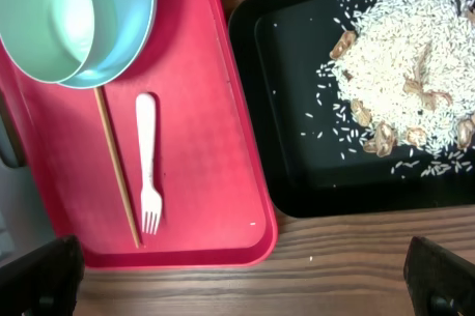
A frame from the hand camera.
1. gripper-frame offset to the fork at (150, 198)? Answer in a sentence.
In the end effector's own frame, reaching the fork at (150, 198) takes a move of 4.1 inches left, 6.1 inches down and 9.4 inches forward.
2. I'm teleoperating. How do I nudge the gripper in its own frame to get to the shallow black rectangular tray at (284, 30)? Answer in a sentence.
It's 1.3 inches right, 1.1 inches up and 8.9 inches forward.
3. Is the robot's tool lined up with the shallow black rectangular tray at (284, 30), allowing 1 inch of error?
Nope.
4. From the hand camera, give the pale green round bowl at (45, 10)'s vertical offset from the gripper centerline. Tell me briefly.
Looks like 1.5 inches up.
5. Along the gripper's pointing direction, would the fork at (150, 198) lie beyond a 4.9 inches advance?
Yep.
